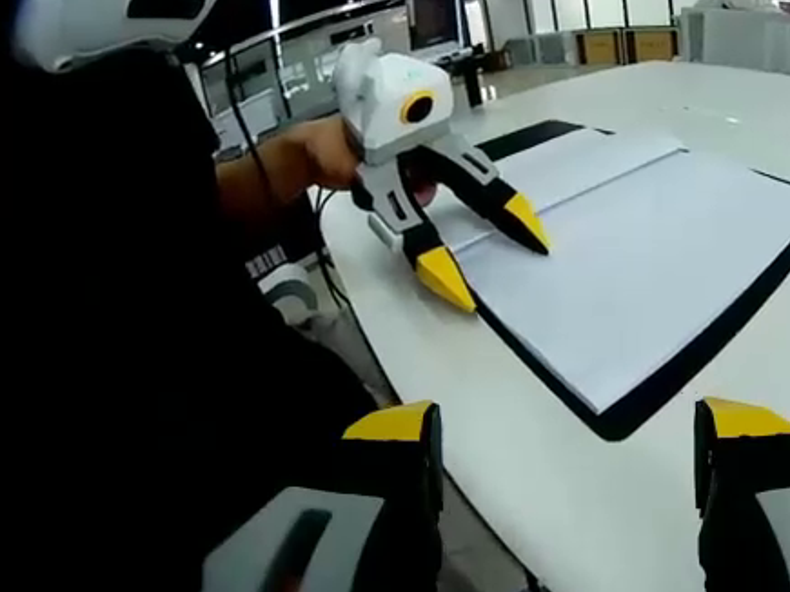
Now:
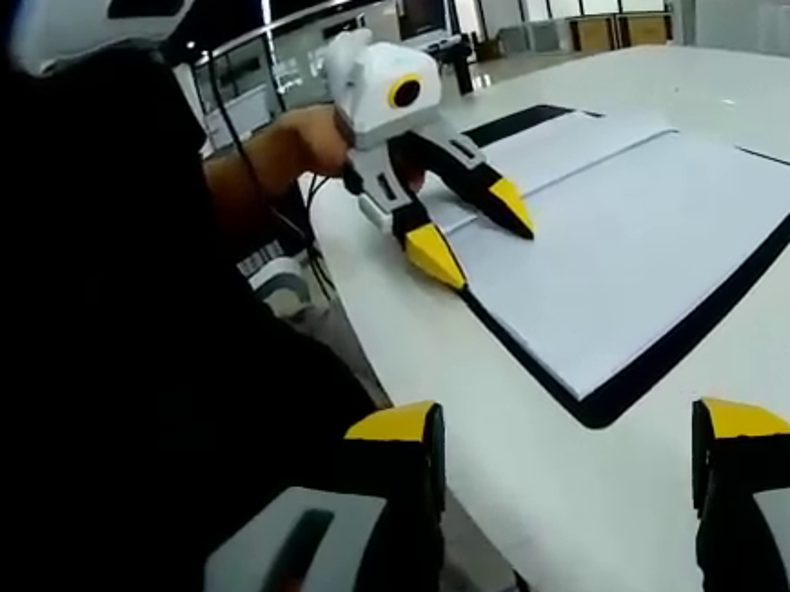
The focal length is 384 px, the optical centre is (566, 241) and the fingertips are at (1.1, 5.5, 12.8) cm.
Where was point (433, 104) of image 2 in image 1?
[444, 118]
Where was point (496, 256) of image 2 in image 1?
[511, 272]
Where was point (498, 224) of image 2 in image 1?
[512, 239]
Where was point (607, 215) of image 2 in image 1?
[621, 233]
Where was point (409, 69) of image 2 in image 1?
[422, 85]
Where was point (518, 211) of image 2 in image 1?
[533, 227]
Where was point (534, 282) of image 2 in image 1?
[550, 297]
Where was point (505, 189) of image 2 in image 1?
[520, 206]
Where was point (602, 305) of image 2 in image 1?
[618, 322]
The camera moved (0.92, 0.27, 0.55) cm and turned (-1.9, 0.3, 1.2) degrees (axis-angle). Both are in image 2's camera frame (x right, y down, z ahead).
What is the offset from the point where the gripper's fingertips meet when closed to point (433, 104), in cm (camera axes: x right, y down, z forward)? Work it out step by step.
Match in image 1: (444, 118)
Lens distortion: too large to triangulate
Depth ~ 26.3 cm
Right of the camera ~ -10.0 cm
Down from the camera ~ -10.3 cm
Offset = (right, down, depth) - fingertips = (-10.0, -10.3, 26.3) - (1.1, 5.5, 12.8) = (-11.1, -15.8, 13.5) cm
Would closing now pinch that exact spot? no
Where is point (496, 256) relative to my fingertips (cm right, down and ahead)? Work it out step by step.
Match in image 1: (511, 272)
Lens distortion: small
Corrected for the turn = (511, 272) rotated by (1.9, -0.3, -1.2) degrees = (510, 260)
Disparity in x = 510 - 496 = 14 px
Pixels from centre = 510 - 566 = -56 px
Depth = (focal length * move right - pixels from centre * move ahead) / disparity = (384 * 0.92 - (-56) * 0.55) / 14 = (353.28 - (-30.8)) / 14 = 384.08 / 14 = 27.4 cm
Right of the camera = (x - centre x) * depth / focal length = (496 - 566) * 27.4 / 384 = -5.0 cm
Down from the camera = (y - centre y) * depth / focal length = (256 - 241) * 27.4 / 384 = 1.1 cm
Offset = (right, down, depth) - fingertips = (-5.0, 1.1, 27.4) - (1.1, 5.5, 12.8) = (-6.1, -4.4, 14.6) cm
Would closing now pinch that exact spot? no
